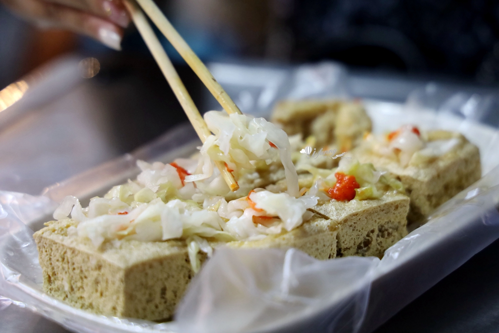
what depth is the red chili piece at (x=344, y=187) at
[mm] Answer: Close to 242 mm.
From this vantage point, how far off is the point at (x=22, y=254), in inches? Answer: Close to 9.7 in.
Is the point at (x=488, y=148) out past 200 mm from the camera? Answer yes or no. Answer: Yes.
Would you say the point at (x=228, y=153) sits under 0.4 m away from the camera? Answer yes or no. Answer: Yes.
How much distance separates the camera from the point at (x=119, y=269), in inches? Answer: Depth: 7.8 in.
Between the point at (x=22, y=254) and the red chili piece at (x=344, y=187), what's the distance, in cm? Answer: It comes to 13.3 cm.
